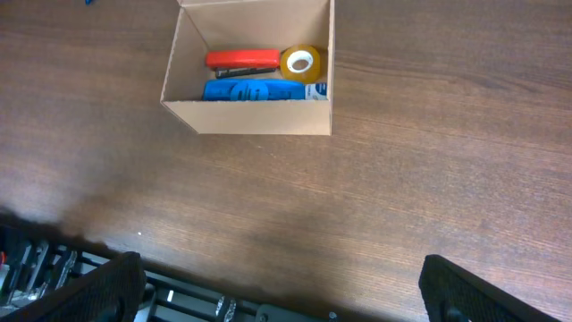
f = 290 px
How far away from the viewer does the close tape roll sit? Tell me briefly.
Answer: 42.0 cm, roughly.
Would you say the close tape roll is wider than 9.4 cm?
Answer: no
